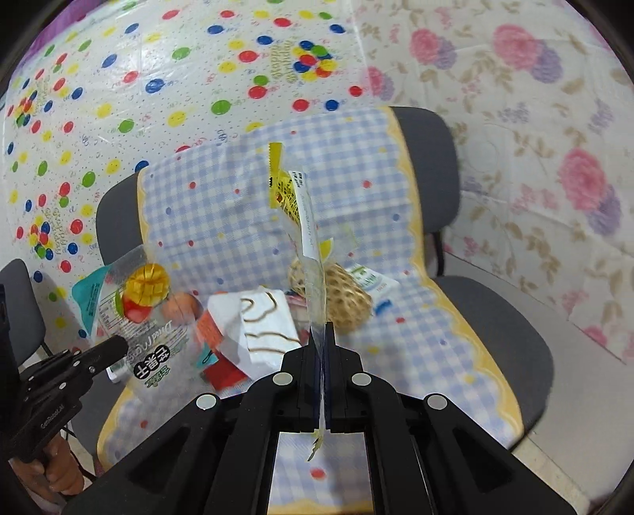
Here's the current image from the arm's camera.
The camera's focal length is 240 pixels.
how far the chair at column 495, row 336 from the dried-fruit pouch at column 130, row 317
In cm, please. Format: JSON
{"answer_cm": 42.4}
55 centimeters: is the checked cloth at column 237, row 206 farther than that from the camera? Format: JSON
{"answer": false}
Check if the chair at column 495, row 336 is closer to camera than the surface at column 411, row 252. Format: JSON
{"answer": true}
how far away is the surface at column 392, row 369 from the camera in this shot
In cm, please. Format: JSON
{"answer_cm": 28.6}
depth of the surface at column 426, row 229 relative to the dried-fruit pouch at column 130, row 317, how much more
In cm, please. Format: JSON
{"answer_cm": 30.6}
